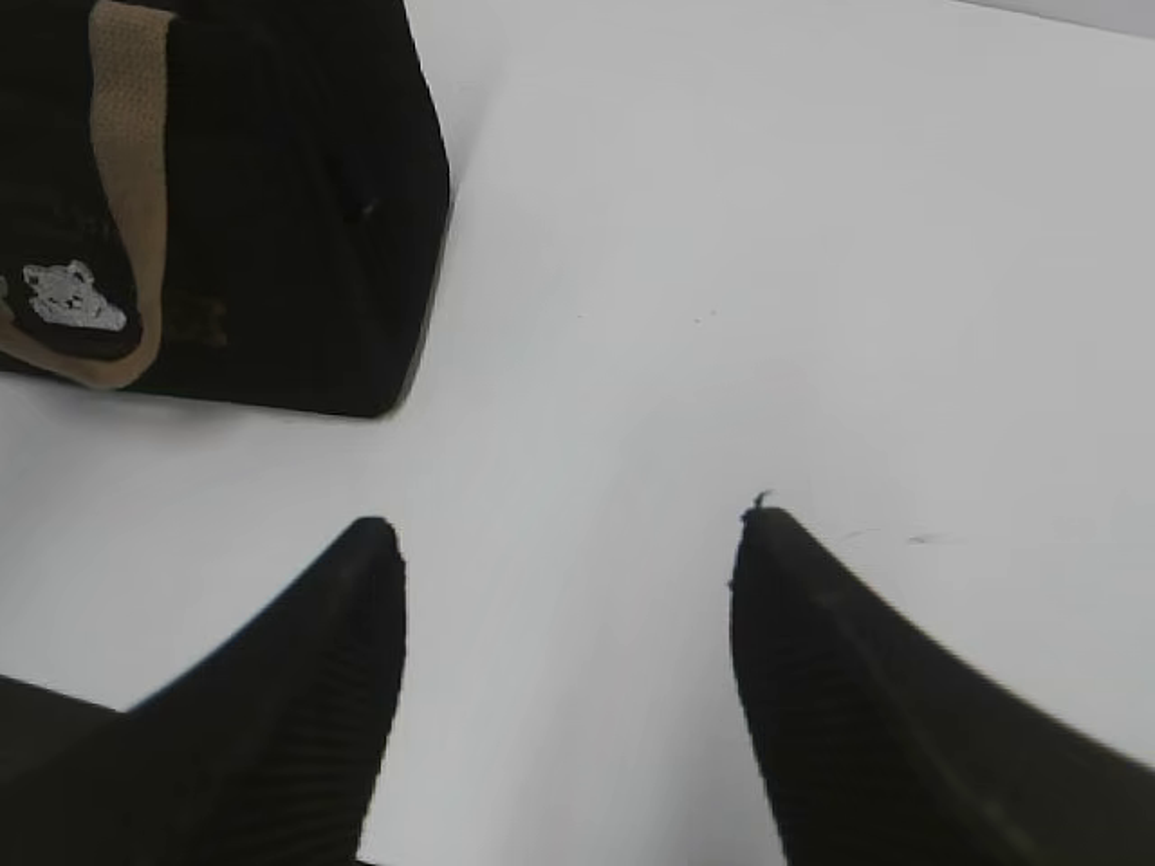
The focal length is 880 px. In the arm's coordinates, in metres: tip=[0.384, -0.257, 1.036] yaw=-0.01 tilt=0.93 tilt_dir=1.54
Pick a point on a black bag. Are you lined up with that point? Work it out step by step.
Black bag: at (271, 199)
Spot straight below the gripper: (545, 791)
Error right in the image ≈ -0.107 m
Error up in the image ≈ 0.198 m
Image right, in the arm's axes = (cos(yaw), sin(yaw)) = (cos(-0.01), sin(-0.01)) = (1.000, -0.010)
Image up, in the arm's axes = (-sin(yaw), cos(yaw)) = (0.010, 1.000)
Move = error right · image right + error up · image up = -0.107 · (1.000, -0.010) + 0.198 · (0.010, 1.000) = (-0.105, 0.199) m
Target = tip + move = (0.384, -0.257) + (-0.105, 0.199) = (0.279, -0.058) m
Length of the move = √((-0.105)² + 0.199²) = 0.225 m
Lined up (within 0.02 m)? 0.225 ≥ 0.02, so no
